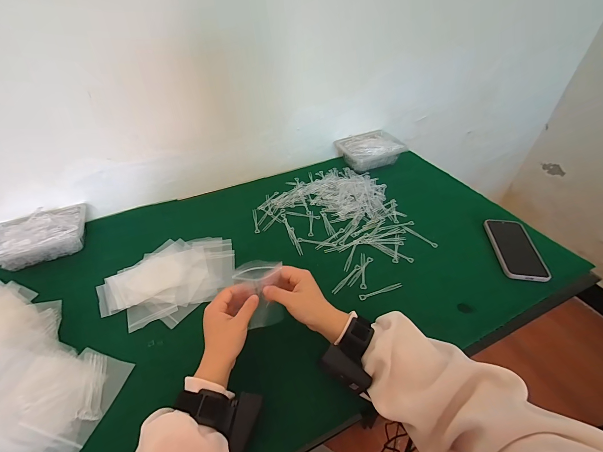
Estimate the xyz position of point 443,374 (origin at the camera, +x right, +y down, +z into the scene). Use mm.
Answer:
(178, 186, 362)

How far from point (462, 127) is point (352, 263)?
0.881 m

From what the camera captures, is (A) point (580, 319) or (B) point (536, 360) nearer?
(B) point (536, 360)

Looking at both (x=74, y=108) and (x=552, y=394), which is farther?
(x=552, y=394)

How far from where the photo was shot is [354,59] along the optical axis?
0.787 metres

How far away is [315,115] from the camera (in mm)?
830

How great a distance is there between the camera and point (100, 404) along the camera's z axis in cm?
39.9

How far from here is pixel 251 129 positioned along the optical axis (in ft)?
2.504

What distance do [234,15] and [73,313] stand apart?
67.8cm

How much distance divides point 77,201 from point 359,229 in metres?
0.644

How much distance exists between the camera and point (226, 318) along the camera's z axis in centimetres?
40.7

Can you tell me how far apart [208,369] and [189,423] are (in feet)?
0.208

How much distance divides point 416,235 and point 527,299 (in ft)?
0.736

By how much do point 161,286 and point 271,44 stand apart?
609 millimetres

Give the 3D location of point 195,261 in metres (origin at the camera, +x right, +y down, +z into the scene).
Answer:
(-0.213, 0.072, 0.577)

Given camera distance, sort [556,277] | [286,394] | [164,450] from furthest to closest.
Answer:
1. [556,277]
2. [286,394]
3. [164,450]

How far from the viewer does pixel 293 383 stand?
470 millimetres

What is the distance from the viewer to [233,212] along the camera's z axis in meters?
0.691

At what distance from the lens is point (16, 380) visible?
1.238 feet

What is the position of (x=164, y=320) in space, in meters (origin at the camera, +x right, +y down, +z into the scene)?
(-0.234, 0.161, 0.493)

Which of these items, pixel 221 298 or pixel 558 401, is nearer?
pixel 221 298

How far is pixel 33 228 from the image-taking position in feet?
1.919

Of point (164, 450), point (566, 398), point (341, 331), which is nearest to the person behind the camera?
point (164, 450)
